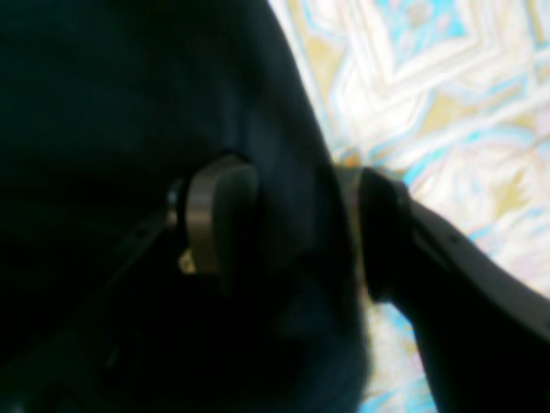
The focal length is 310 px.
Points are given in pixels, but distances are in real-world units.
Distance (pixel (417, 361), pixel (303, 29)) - 144 millimeters.
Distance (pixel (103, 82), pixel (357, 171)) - 92 millimeters.
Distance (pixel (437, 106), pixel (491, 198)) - 43 millimeters.
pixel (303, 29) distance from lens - 111 millimeters.
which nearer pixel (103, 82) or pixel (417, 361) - Pixel (103, 82).
